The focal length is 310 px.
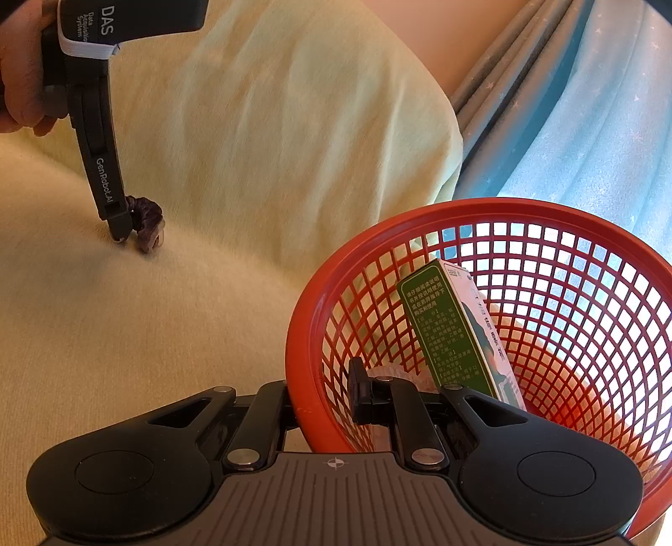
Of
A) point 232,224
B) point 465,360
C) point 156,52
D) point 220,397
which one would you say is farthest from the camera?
point 232,224

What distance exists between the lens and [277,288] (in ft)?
1.509

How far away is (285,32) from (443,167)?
13.86 inches

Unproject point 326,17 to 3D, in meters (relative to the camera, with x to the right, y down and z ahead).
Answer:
(0.020, -0.376, 0.334)

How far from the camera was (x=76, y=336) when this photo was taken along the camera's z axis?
6.62 inches

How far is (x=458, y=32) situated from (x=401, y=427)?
2.684 feet

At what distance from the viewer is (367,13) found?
1.157 feet

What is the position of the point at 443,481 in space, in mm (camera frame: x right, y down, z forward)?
(23, 37, 43)

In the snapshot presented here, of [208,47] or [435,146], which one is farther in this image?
[435,146]

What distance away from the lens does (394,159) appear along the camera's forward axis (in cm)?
45.6

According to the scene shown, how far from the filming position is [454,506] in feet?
0.120

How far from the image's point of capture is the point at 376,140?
1.416 feet

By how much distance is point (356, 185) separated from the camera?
451 mm

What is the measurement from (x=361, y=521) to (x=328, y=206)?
0.444 metres

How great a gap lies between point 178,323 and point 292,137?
29.3cm

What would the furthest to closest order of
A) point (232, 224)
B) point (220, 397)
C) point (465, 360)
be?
point (232, 224) → point (465, 360) → point (220, 397)

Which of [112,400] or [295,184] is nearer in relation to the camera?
[112,400]

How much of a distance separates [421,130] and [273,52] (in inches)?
10.41

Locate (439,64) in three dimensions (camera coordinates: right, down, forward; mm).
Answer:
(289, -479, 540)

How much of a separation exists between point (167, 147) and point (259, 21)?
8.58 inches

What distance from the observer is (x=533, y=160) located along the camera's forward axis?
532 mm

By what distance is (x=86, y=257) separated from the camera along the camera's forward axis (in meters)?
0.231

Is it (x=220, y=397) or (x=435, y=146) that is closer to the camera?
(x=220, y=397)
